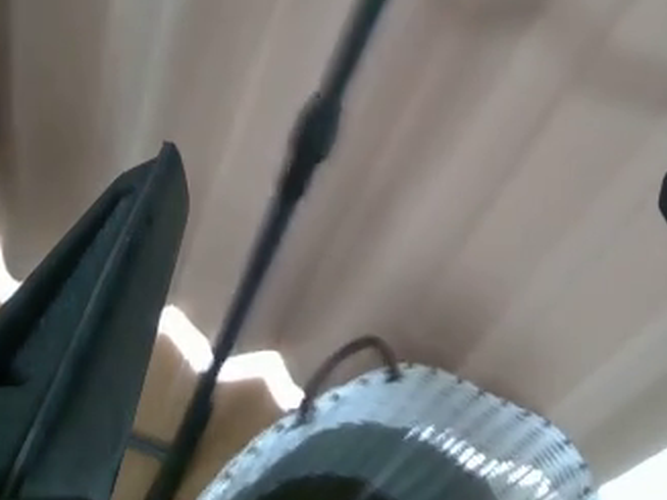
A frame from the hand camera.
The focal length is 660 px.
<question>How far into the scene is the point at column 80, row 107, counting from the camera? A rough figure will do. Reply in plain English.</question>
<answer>The point at column 80, row 107 appears at a camera distance of 31 inches.</answer>
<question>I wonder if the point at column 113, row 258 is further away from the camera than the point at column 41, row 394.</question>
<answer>yep</answer>
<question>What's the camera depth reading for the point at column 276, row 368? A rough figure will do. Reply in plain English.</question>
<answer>The point at column 276, row 368 is at a depth of 45 inches.</answer>
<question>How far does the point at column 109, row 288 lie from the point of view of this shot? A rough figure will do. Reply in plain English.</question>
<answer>The point at column 109, row 288 sits 4 inches from the camera.</answer>
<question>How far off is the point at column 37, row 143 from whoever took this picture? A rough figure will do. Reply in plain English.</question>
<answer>From where the picture was taken, the point at column 37, row 143 is about 34 inches away.</answer>
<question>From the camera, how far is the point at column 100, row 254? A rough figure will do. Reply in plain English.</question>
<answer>The range from the camera to the point at column 100, row 254 is 5 inches.</answer>
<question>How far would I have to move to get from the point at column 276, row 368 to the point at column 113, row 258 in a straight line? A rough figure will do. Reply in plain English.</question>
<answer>A string stretched from the point at column 276, row 368 to the point at column 113, row 258 would measure 41 inches.</answer>
